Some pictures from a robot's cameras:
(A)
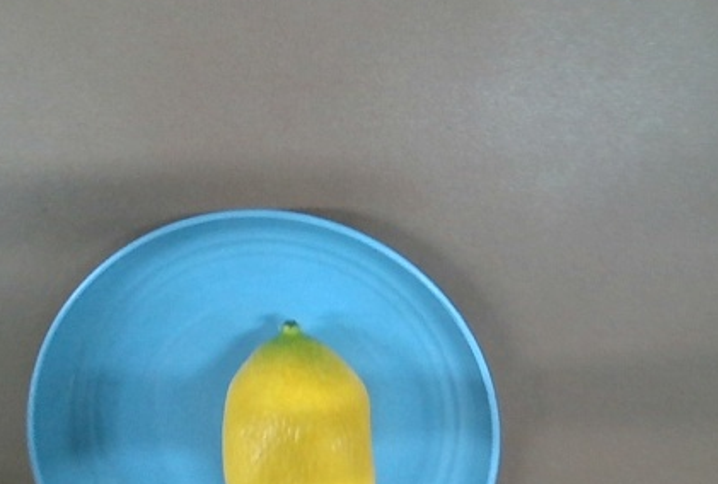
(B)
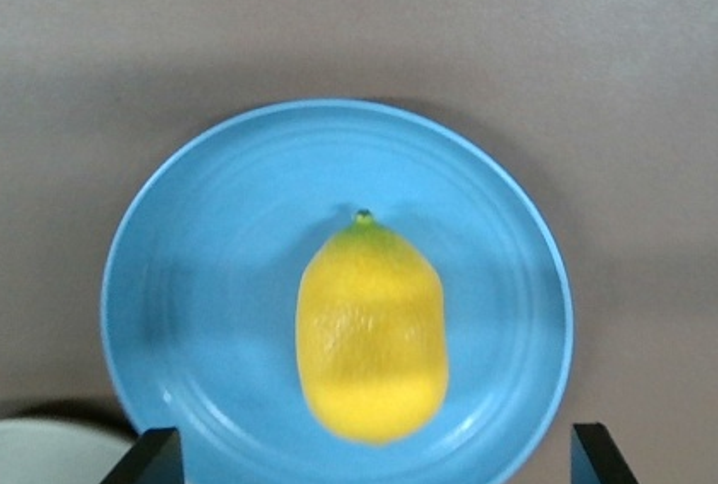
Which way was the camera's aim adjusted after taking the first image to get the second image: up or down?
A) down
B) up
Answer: A) down
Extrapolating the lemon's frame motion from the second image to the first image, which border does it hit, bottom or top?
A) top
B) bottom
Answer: B) bottom
